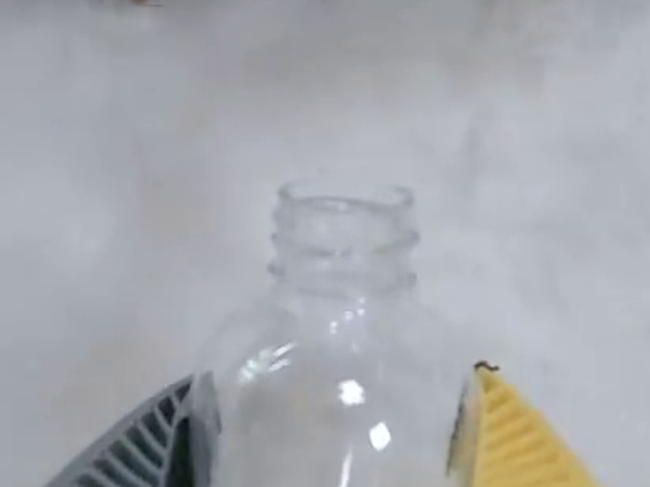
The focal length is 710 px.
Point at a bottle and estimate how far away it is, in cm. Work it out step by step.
Location: (279, 481)
Edge pixels: (192, 417), (451, 432)
Apparent size = √((451 - 192)² + (432 - 417)²) = 259 px
Physical size ≈ 4.1 cm
Depth = focal length × physical size / apparent size = 710 × 4.1 / 259 = 11.2 cm
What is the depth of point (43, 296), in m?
0.162
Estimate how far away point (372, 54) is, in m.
0.148
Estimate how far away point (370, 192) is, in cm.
14.9
